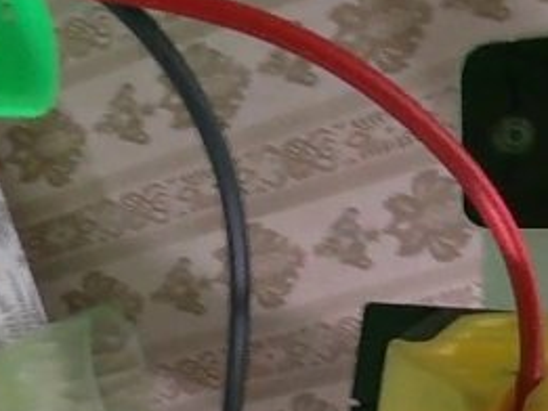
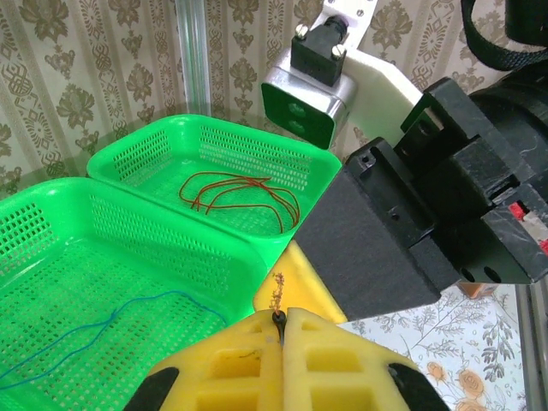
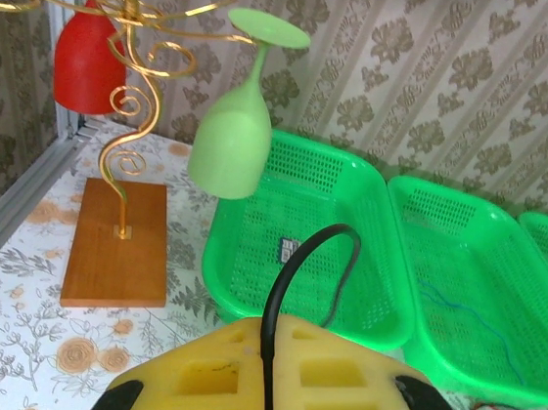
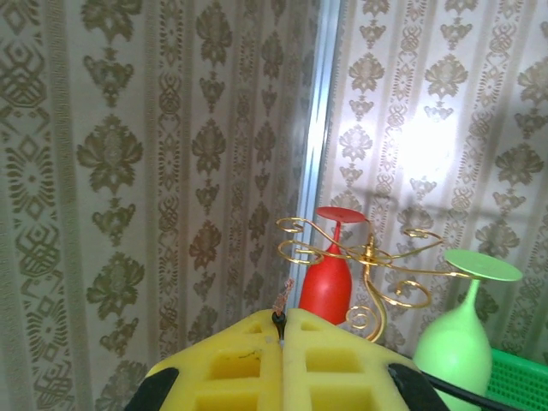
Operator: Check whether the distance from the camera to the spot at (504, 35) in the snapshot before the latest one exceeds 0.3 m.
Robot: Yes
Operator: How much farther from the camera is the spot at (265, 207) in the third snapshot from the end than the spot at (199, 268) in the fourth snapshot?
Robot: 0.144 m
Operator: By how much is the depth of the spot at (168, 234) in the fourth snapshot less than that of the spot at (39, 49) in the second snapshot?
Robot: 0.072 m
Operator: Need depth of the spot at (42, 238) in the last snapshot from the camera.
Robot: 0.268 m
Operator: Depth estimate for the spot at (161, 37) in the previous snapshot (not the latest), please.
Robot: 0.617 m
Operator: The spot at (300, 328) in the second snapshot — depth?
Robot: 0.081 m
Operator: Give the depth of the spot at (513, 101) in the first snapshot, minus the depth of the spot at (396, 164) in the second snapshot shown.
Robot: 0.057 m
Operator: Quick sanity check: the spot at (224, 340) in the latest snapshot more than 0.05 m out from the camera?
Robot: Yes
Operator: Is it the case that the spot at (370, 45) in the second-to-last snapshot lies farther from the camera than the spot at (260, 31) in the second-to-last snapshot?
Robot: Yes
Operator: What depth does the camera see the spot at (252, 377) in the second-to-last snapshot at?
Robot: 0.066 m
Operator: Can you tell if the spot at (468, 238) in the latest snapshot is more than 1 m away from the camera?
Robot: No
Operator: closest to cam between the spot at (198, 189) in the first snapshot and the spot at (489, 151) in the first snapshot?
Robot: The spot at (489, 151) in the first snapshot
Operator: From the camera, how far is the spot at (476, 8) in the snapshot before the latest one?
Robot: 0.557 m
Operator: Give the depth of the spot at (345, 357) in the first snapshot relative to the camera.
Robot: 0.632 m
